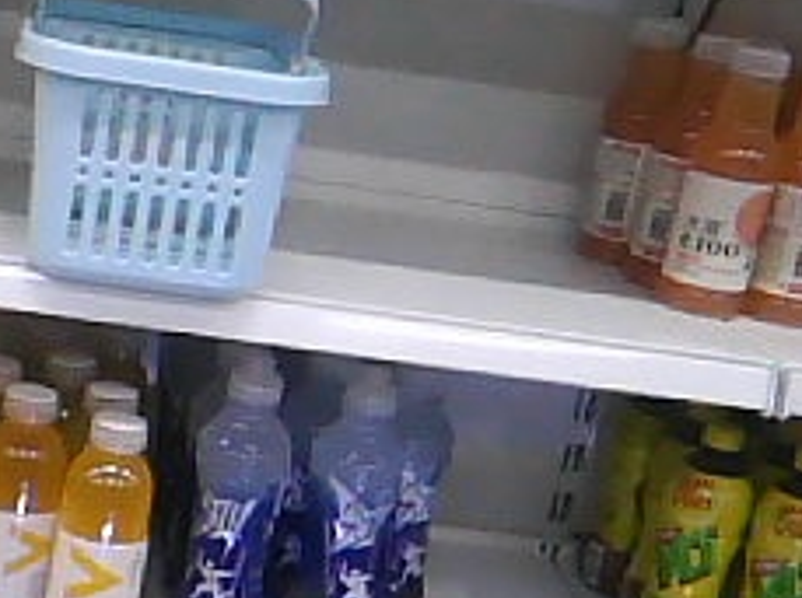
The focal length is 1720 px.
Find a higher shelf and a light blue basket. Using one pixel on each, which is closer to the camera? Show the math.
Higher shelf: at (485, 305), depth ~ 121.8 cm
Light blue basket: at (138, 180), depth ~ 108.0 cm
Depths: 108.0 < 121.8
Answer: light blue basket
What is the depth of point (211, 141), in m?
1.073
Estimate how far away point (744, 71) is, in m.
1.240
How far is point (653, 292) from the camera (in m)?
1.318
